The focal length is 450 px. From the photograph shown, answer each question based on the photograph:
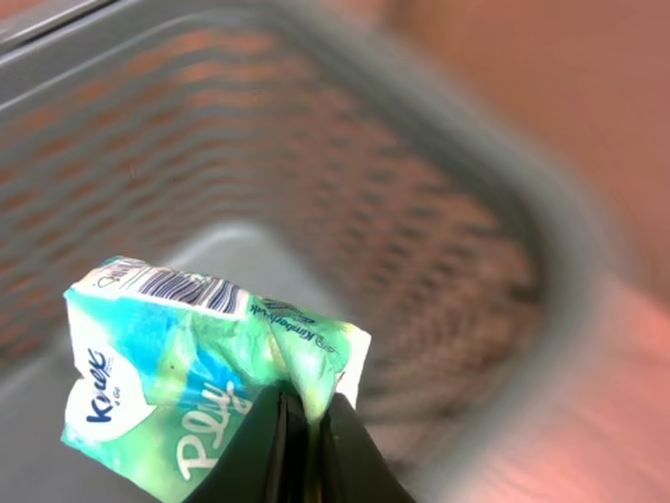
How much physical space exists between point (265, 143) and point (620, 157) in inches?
14.78

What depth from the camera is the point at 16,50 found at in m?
0.20

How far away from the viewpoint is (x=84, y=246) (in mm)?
314

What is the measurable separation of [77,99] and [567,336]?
0.859ft

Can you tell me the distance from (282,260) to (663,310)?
0.42 metres

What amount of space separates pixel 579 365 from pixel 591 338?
1.2 centimetres

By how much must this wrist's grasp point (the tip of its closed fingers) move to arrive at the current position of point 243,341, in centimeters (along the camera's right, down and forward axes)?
(-1.3, -1.5, 0.0)

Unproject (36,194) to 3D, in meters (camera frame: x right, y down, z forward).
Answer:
(-0.175, -0.033, 0.255)

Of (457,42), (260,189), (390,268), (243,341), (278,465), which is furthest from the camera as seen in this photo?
(457,42)

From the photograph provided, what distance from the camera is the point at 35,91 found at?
21.3 cm

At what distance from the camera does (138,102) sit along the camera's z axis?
261mm

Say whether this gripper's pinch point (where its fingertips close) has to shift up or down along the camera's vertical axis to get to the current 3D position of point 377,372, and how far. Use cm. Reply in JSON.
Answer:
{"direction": "down", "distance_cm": 6.0}

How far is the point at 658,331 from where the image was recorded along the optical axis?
0.50 meters

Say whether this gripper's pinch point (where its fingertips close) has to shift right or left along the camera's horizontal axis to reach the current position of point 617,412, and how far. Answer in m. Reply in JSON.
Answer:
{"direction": "right", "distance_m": 0.282}

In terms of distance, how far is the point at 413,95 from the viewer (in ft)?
0.75

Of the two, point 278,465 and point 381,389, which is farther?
point 381,389

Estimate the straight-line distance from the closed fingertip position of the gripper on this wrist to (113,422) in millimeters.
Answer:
51

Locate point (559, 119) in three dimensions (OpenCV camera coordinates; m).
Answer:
(0.247, -0.146, 0.513)

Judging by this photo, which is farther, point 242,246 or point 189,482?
point 242,246

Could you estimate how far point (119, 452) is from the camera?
0.11 metres

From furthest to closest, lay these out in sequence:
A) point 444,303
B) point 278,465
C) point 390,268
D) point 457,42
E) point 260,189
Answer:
point 457,42 > point 260,189 > point 390,268 > point 444,303 > point 278,465

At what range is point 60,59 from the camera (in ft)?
0.69

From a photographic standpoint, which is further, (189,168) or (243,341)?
(189,168)

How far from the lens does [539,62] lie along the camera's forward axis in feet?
1.62

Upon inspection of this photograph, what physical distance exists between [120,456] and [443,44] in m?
0.59

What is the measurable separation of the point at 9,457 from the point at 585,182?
2.055 ft

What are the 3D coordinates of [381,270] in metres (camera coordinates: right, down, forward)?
(0.033, 0.014, 0.332)
